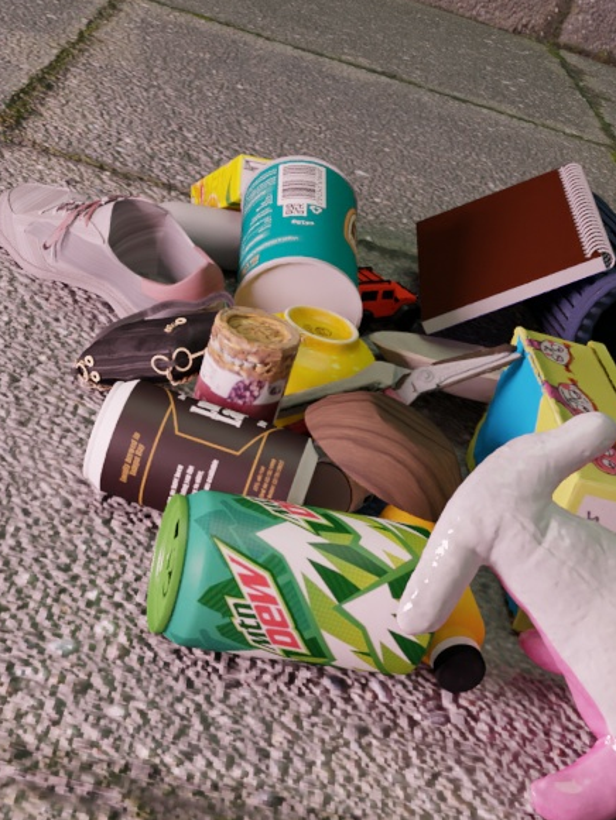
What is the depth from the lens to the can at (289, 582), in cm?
69.4
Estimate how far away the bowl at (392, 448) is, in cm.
81.5
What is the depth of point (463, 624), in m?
0.744
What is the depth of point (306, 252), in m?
0.999
